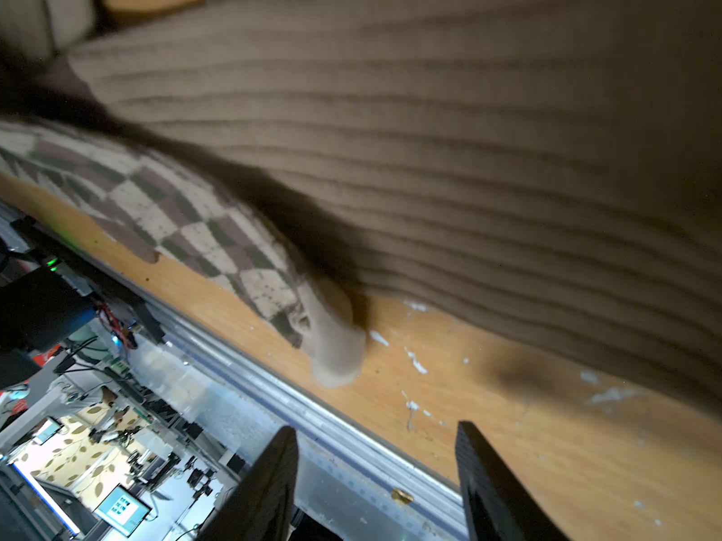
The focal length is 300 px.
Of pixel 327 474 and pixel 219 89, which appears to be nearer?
pixel 219 89

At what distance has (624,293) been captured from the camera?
0.06 m

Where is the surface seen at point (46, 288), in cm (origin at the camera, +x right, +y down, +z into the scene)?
(-28.0, 1.5, 27.4)

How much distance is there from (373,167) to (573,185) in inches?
1.56

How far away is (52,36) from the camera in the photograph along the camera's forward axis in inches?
3.52

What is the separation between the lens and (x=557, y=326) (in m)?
0.07

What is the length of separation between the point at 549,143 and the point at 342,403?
16.1 centimetres

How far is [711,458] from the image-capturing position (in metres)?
0.07

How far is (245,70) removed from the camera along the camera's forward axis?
0.07 m

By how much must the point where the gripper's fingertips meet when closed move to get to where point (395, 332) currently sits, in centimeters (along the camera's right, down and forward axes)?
(1.0, -3.0, 1.1)

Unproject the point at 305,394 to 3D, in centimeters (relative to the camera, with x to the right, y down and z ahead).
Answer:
(-3.6, 7.6, 19.8)

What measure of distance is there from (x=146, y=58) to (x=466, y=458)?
0.438 feet

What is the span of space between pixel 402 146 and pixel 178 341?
0.29m

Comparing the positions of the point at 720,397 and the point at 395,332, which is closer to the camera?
the point at 720,397

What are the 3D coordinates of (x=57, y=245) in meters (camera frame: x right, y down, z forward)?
(-0.272, -0.021, 0.276)

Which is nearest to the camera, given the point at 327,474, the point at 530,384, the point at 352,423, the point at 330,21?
the point at 330,21

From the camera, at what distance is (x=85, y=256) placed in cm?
26.6

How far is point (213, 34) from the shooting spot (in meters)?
0.07

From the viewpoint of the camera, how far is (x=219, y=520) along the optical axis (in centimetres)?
6.2

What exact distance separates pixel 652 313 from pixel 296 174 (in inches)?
3.32

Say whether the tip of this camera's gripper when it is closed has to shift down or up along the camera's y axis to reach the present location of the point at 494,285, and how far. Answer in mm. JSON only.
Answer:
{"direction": "up", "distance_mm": 47}

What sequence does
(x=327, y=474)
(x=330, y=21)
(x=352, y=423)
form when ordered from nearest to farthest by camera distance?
1. (x=330, y=21)
2. (x=352, y=423)
3. (x=327, y=474)

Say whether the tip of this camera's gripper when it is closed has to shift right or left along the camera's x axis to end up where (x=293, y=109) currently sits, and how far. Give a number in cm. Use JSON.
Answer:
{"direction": "left", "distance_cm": 1.7}

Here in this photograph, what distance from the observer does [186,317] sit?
0.23 m

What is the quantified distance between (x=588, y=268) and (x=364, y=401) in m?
0.12

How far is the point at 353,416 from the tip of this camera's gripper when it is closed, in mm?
90

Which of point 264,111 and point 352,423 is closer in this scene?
point 264,111
